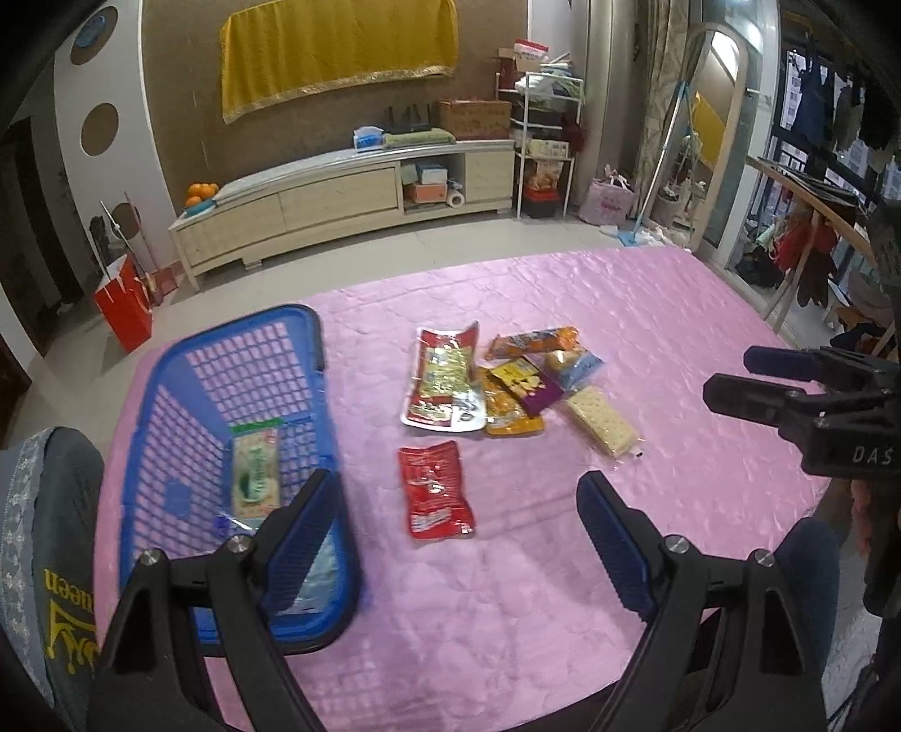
Input: To slide the green-labelled packet @ x=255, y=471 horizontally in the image until it touches the small red packet @ x=433, y=490, which way does the green-labelled packet @ x=255, y=471 move, right or left?
Output: right
Input: Reading the image from left to right, which do you come to first, the small red packet @ x=433, y=490 or the green-labelled packet @ x=255, y=471?
Output: the green-labelled packet
